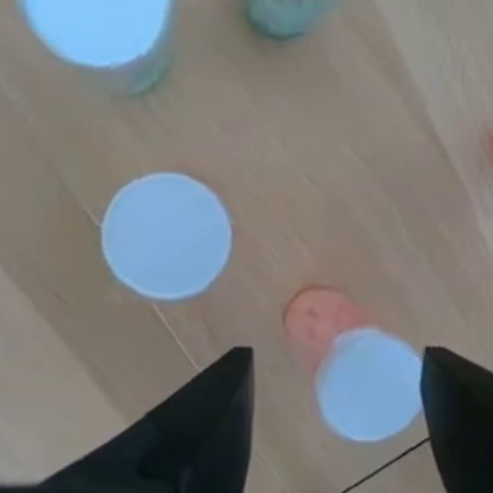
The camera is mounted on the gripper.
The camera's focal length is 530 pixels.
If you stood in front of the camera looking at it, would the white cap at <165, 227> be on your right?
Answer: Yes.
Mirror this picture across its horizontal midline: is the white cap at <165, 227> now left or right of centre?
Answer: Left.
